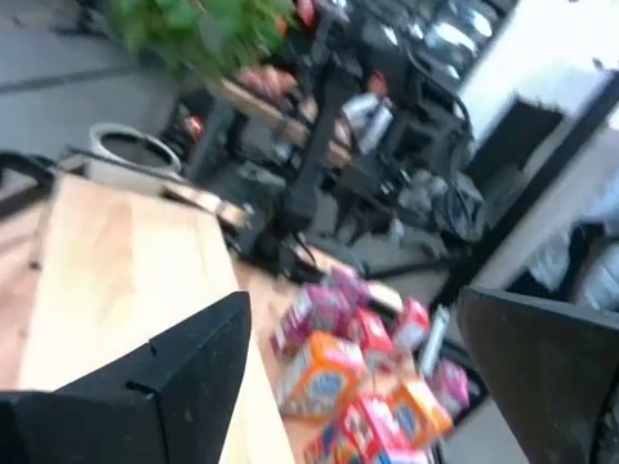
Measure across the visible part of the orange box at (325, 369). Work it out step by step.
Actual size: about 11.7 cm
Endpoints: (302, 416), (341, 339)
Size in pixels = sqrt((341 - 302)^2 + (416 - 339)^2) = 86 px
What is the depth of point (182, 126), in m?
2.92
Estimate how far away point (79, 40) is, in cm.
383.3
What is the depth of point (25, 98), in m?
2.54
